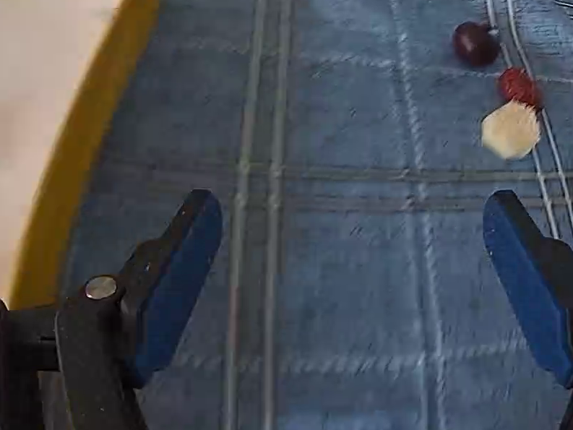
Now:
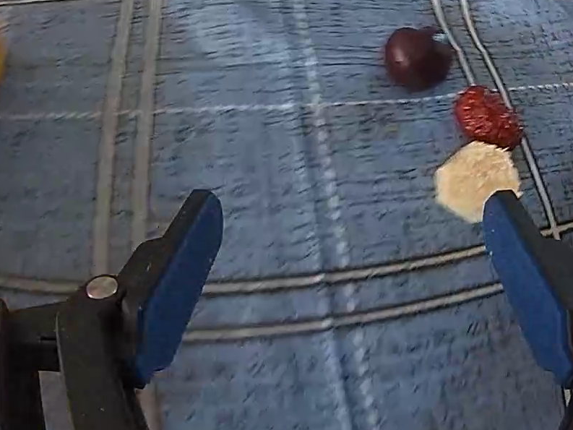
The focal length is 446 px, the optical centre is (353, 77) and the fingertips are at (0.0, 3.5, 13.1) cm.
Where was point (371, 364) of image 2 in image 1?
[434, 236]
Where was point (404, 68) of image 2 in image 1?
[466, 49]
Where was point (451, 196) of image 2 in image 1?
[492, 137]
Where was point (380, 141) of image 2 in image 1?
[447, 96]
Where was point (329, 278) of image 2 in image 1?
[409, 177]
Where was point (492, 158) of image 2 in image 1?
[523, 113]
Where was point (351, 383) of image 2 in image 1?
[420, 248]
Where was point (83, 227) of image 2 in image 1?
[234, 124]
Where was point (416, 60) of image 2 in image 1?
[475, 45]
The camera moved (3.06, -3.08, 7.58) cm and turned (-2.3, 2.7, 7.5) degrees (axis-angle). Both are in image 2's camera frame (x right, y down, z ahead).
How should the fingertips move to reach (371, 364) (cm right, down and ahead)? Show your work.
In image 1: (434, 236)
Lens distortion: too large to triangulate
Estimated depth ≈ 12.1 cm
Right of the camera ≈ 0.6 cm
Down from the camera ≈ 9.2 cm
From the fingertips = (right, down, depth) - fingertips = (0.6, 9.2, 12.1) - (0.0, 3.5, 13.1) = (0.6, 5.7, -1.0) cm
Would the fingertips close on that exact spot? no
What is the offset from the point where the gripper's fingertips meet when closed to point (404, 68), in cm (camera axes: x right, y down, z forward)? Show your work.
In image 1: (466, 49)
Lens distortion: small
Without the rotation = (466, 49) rotated by (2.3, -2.7, -7.5) degrees = (439, 18)
Disparity in y = 18 - 68 = -50 px
Pixels from centre = 18 - 77 = -59 px
Depth = (focal length * move down - pixels from centre * move ahead) / disparity = (446 * (-3.08) - (-59) * 7.58) / (-50) = (-1373.68 - (-447.22)) / (-50) = -926.46 / (-50) = 18.5 cm
Right of the camera = (x - centre x) * depth / focal length = (404 - 353) * 18.5 / 446 = 2.1 cm
Down from the camera = (y - centre y) * depth / focal length = (68 - 77) * 18.5 / 446 = -0.4 cm
From the fingertips = (right, down, depth) - fingertips = (2.1, -0.4, 18.5) - (0.0, 3.5, 13.1) = (2.1, -3.9, 5.4) cm
Would the fingertips close on that exact spot? no
